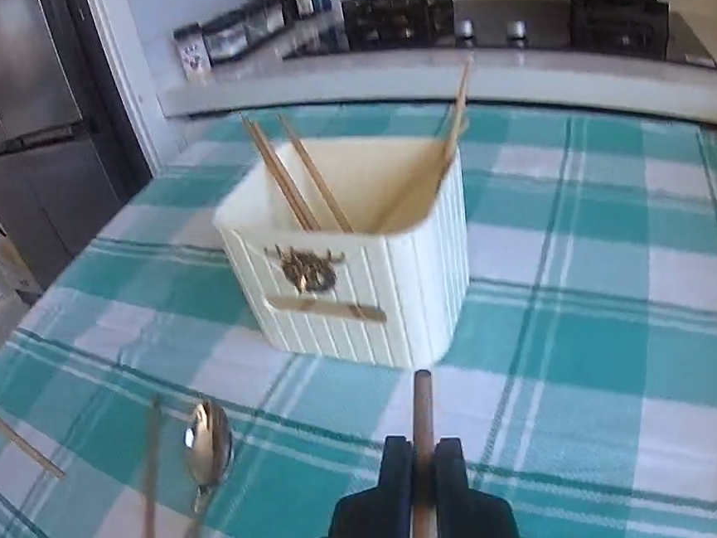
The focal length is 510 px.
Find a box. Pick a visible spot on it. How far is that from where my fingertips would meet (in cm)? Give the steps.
Where the fingertips would meet: at (423, 456), depth ≈ 12.9 cm
Box: at (375, 293), depth ≈ 33.0 cm
Forward = object depth - fingertip depth = 33.0 - 12.9 = 20.1 cm
Right of the fingertips ≈ -3.0 cm
Down from the fingertips ≈ -5.1 cm
Straight-line distance = sqrt(forward^2 + right^2 + down^2) = sqrt(20.1^2 + (-3.0)^2 + (-5.1)^2) = 21.0 cm
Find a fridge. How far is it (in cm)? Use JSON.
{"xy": [38, 144], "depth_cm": 96.4}
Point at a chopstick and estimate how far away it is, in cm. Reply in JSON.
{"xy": [324, 189], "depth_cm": 40.6}
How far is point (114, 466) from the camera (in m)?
0.35
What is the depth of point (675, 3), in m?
0.92
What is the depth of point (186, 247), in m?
0.55
